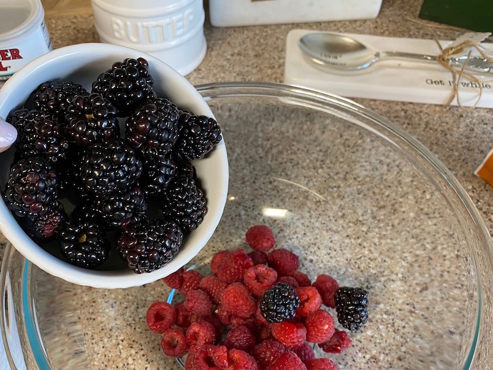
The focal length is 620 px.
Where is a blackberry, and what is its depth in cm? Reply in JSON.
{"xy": [150, 244], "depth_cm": 25.6}
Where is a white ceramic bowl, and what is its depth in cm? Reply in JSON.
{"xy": [85, 75], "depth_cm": 27.9}
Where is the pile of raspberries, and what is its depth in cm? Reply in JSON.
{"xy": [247, 332], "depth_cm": 30.5}
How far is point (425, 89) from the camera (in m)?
0.384
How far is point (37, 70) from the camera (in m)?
0.257
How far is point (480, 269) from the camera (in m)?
0.309
